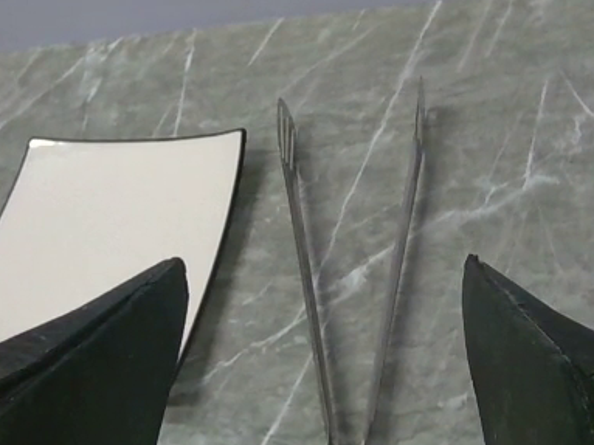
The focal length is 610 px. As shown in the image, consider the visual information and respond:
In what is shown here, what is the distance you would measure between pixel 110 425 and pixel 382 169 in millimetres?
362

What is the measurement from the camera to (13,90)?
25.42 inches

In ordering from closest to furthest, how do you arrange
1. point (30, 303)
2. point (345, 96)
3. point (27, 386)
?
point (27, 386) → point (30, 303) → point (345, 96)

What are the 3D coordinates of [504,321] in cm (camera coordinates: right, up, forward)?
(3.7, -1.8, 10.7)

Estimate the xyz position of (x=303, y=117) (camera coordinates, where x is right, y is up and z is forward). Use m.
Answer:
(0.006, 0.087, 0.501)

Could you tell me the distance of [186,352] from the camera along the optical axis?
0.41 metres

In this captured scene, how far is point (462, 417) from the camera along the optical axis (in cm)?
34.2

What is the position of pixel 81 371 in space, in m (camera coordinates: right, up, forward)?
(-0.033, -0.023, 0.096)

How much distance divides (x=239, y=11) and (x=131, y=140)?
0.16m

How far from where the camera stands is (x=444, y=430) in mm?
342

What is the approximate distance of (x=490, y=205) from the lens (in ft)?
1.33

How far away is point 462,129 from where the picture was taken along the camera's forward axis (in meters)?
0.44

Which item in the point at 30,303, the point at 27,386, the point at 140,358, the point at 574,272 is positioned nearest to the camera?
the point at 27,386

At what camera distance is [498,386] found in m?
0.11

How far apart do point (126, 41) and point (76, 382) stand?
1.951ft

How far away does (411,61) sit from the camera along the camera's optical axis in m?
0.50

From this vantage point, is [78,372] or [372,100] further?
[372,100]

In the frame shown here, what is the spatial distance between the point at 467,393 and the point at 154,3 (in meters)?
0.47

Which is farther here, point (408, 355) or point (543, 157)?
point (543, 157)

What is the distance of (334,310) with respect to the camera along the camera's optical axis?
40.2 cm

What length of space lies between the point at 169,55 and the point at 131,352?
525mm

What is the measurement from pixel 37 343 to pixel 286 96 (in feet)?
1.45

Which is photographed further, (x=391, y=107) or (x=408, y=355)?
(x=391, y=107)
